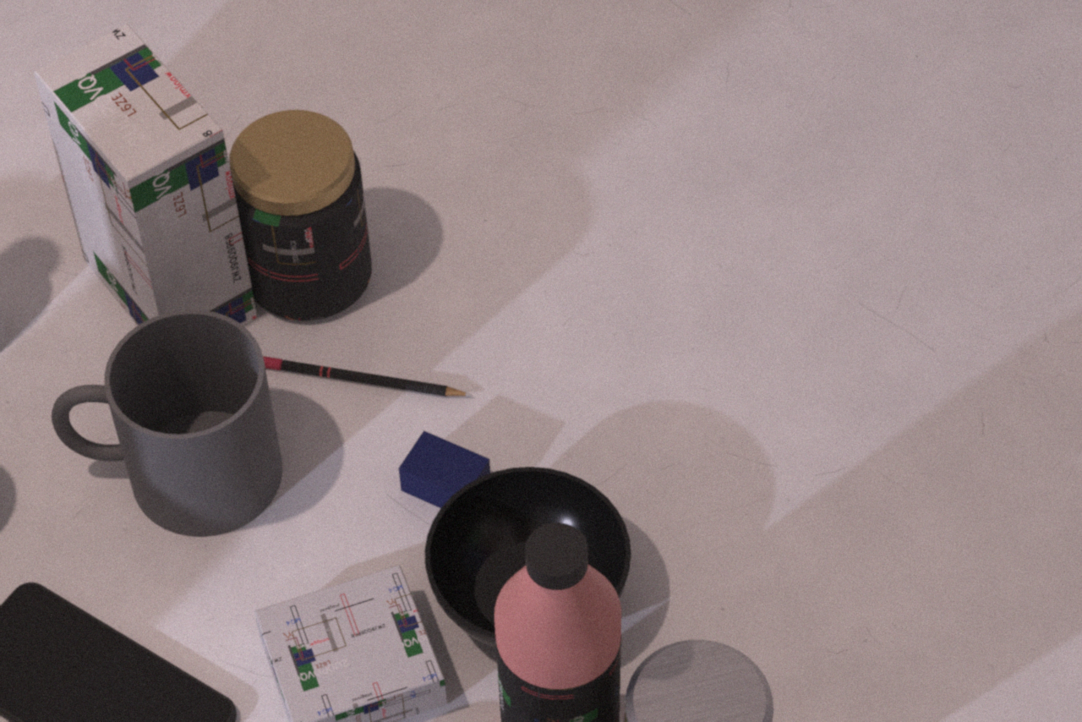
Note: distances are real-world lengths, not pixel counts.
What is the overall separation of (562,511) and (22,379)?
0.34 m

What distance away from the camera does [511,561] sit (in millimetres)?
1381

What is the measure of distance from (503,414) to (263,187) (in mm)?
196

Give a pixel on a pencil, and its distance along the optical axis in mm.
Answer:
(362, 377), 1457 mm

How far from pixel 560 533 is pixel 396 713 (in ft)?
0.69

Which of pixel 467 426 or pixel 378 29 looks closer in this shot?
pixel 467 426

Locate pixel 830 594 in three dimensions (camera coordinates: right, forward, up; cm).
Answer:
(16.3, 136.9, -13.2)

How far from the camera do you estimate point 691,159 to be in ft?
5.13

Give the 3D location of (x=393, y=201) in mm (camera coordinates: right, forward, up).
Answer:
(-94, 1547, 101)

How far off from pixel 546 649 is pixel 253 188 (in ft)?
1.21

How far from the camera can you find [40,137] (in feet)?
5.20

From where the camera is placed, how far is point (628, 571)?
4.369ft

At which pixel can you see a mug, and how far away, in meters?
(187, 396), 1.431 meters

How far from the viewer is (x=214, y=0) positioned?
165.6 cm

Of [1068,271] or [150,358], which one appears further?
[1068,271]

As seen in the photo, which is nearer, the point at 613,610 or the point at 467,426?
the point at 613,610

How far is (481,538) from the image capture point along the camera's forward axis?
1.38 m

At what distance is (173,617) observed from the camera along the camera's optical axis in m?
1.37

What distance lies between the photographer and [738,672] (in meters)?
1.22
